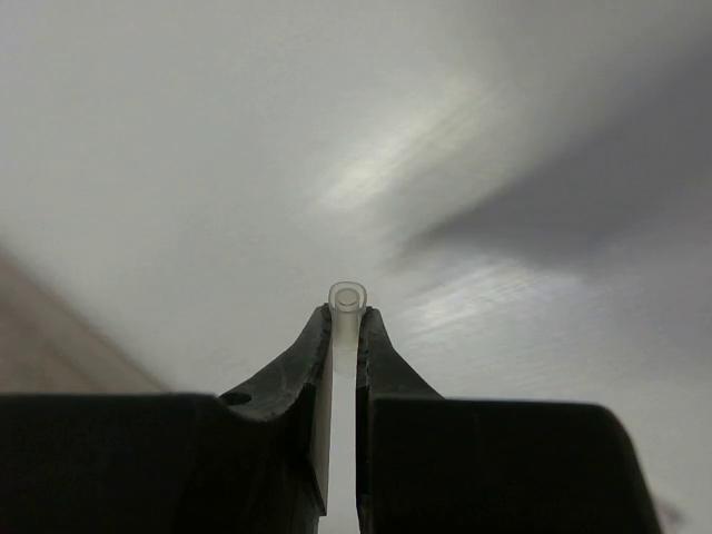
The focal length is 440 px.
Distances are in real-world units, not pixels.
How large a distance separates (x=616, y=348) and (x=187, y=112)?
8.41 inches

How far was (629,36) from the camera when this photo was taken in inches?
4.78

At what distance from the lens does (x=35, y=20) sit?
0.238 m

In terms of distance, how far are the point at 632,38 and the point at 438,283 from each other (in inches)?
4.09

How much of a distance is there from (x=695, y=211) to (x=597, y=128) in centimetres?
3.8

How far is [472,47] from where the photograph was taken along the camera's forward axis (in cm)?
14.1

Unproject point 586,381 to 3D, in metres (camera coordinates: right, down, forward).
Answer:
(0.086, 0.045, 0.168)

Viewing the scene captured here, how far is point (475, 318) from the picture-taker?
18.1 cm

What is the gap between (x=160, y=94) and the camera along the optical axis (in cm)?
21.6

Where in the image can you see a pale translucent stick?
(347,298)

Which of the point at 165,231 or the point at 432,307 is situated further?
the point at 165,231

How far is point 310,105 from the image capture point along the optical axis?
17.8 centimetres

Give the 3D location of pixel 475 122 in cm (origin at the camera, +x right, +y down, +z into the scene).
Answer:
(3.8, -4.9, 15.0)

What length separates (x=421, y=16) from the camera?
0.476 feet

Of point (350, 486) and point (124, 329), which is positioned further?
point (124, 329)

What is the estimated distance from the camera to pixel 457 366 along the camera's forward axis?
195mm

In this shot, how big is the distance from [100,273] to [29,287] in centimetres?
11.0

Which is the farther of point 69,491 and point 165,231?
point 165,231
